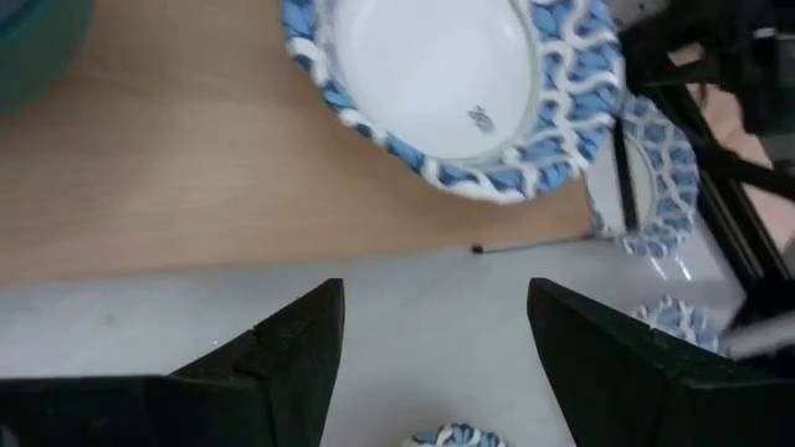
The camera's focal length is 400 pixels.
Would the gripper have to move left or right to meet the plank at (454, 86)? Answer in a sentence. -> The answer is right.
Tell me whether the hand should shift up or down, as the wrist camera sees it, to point at the plank at (454, 86). Tell me briefly. -> Up.
